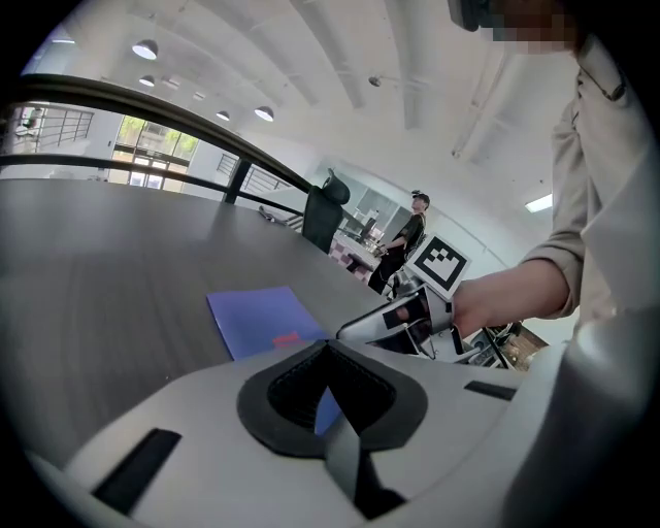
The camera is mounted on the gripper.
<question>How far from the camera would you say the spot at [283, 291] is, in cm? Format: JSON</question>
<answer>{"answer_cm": 29.8}</answer>
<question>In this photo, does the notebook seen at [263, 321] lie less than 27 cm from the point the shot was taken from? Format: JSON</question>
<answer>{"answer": true}</answer>
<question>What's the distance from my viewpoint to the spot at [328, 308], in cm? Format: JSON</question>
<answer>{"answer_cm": 33.5}</answer>
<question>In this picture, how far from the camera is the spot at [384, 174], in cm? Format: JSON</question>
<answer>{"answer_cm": 311.8}</answer>
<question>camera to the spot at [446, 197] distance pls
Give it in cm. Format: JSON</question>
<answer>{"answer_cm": 263.9}</answer>
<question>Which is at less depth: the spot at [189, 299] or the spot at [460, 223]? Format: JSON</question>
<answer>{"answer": "spot at [189, 299]"}</answer>
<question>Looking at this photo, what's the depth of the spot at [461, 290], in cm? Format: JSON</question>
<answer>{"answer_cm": 15.2}</answer>
